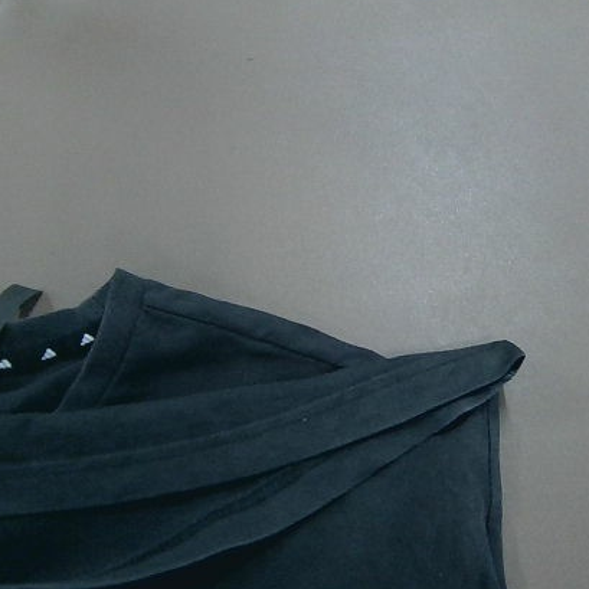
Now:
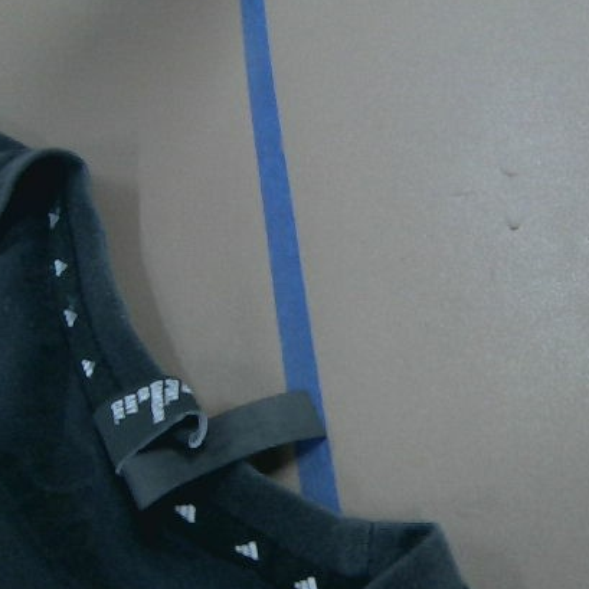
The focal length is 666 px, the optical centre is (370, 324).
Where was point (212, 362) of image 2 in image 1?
out of view
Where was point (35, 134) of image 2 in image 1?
out of view
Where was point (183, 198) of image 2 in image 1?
out of view
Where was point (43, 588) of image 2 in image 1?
out of view
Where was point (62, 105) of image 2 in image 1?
out of view
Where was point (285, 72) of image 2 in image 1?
out of view
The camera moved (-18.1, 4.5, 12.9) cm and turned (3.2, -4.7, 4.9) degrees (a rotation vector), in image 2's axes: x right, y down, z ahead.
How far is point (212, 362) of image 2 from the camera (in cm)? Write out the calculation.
Same point in image 1: out of view, so can't triangulate
Depth ≈ 20.3 cm
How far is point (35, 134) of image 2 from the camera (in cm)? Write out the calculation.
Same point in image 1: out of view, so can't triangulate
Depth ≈ 25.6 cm
